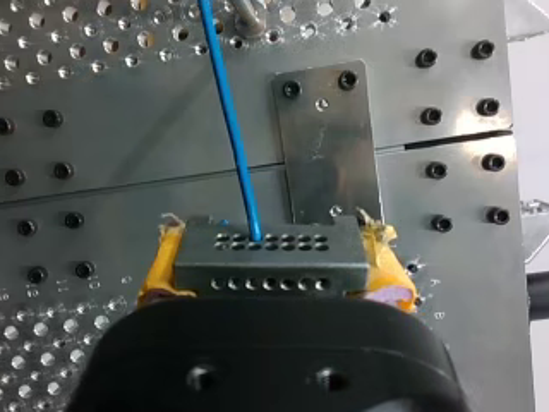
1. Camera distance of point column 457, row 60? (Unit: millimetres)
297mm
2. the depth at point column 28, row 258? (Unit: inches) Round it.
13in
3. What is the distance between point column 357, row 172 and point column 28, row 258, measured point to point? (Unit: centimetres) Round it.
21cm
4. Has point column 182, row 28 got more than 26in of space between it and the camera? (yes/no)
no
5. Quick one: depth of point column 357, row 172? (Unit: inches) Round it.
12in
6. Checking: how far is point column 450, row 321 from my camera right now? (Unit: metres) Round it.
0.32m
